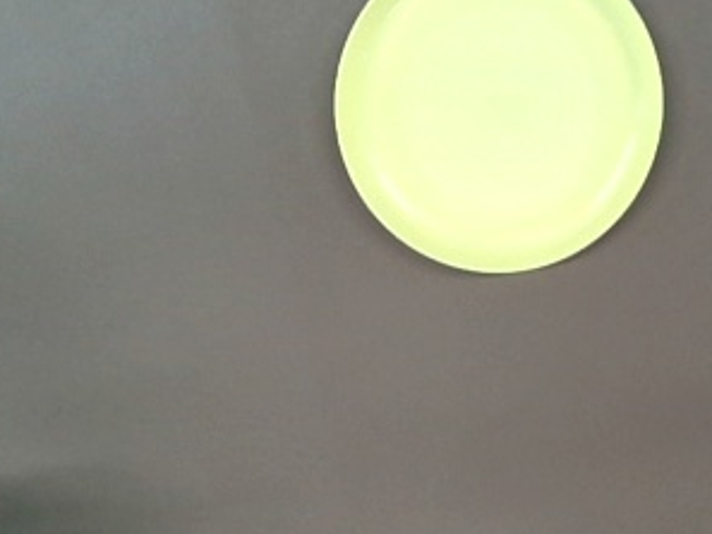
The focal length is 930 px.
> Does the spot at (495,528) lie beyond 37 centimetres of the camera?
Yes.
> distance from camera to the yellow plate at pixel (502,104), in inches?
21.3 inches.
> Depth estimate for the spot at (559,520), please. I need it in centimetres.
59.3 centimetres.
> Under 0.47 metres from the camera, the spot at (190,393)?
No.
